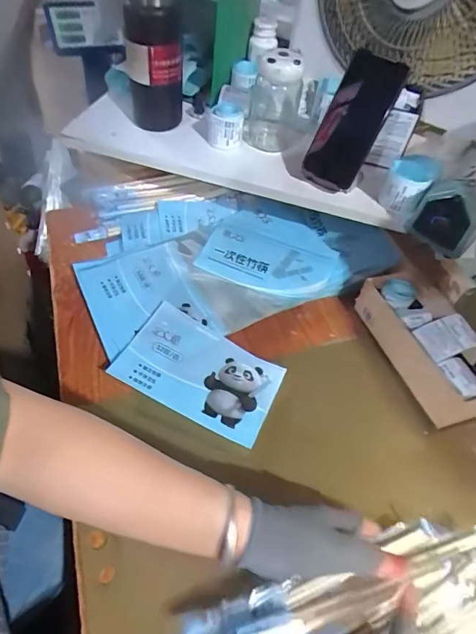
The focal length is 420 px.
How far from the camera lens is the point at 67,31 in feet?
4.102

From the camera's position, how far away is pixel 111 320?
0.566m

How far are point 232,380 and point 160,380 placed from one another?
0.090 metres

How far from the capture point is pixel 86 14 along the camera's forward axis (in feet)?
3.956

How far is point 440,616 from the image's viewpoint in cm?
37.6

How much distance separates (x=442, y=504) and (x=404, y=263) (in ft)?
1.033

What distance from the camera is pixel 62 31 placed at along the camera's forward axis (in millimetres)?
1265

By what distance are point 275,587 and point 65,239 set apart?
0.557m

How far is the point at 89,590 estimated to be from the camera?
1.307 ft

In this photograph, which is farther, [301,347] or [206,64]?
[206,64]

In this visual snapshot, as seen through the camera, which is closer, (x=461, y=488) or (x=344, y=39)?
(x=461, y=488)

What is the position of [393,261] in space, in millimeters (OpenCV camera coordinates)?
(228, -83, 624)

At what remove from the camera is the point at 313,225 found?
2.269 feet

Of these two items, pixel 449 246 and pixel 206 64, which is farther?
pixel 206 64

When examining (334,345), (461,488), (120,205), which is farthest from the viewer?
(120,205)

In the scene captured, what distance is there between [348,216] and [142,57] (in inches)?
14.29

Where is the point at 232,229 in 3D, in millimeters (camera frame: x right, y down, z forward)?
(-10, -140, 666)

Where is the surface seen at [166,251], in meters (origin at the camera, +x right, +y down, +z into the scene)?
(-0.113, -0.102, 0.651)

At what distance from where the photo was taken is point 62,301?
602 millimetres

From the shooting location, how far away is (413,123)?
23.33 inches

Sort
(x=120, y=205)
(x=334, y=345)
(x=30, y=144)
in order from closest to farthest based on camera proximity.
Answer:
(x=334, y=345), (x=120, y=205), (x=30, y=144)

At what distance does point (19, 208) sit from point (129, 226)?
2.033ft

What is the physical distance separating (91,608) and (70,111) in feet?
5.432
